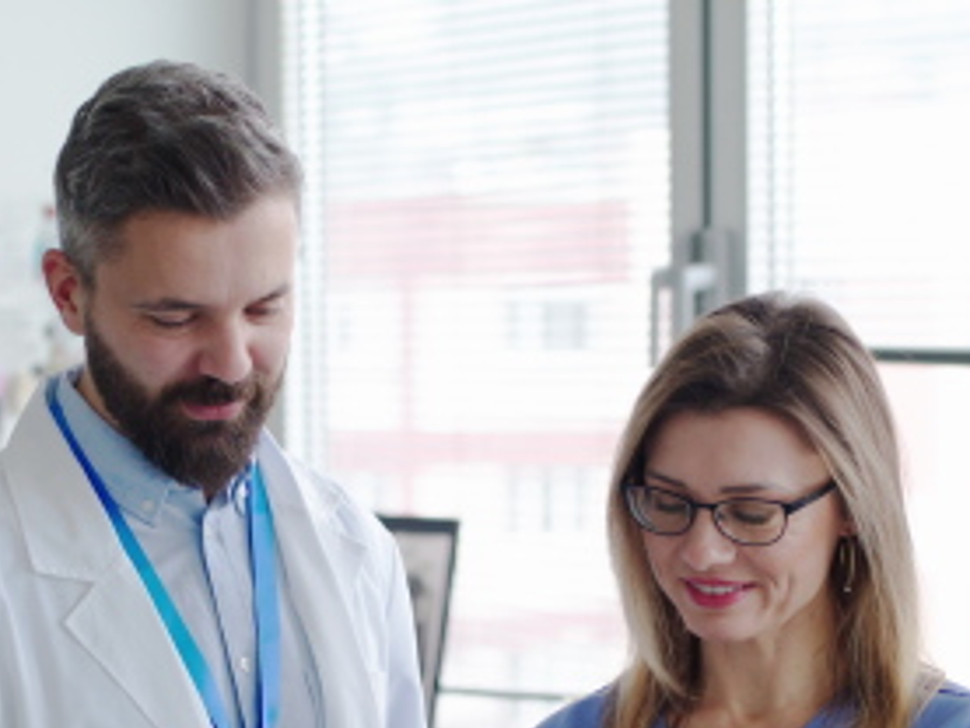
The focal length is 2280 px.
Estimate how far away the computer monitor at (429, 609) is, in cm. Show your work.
Edges: (380, 514), (432, 727)
Physical size ≈ 33.6 cm
Size in the image = √((432 − 380)² + (727 − 514)²) = 219 px
Depth = focal length × physical size / size in the image = 2280 × 33.6 / 219 = 349.8 cm
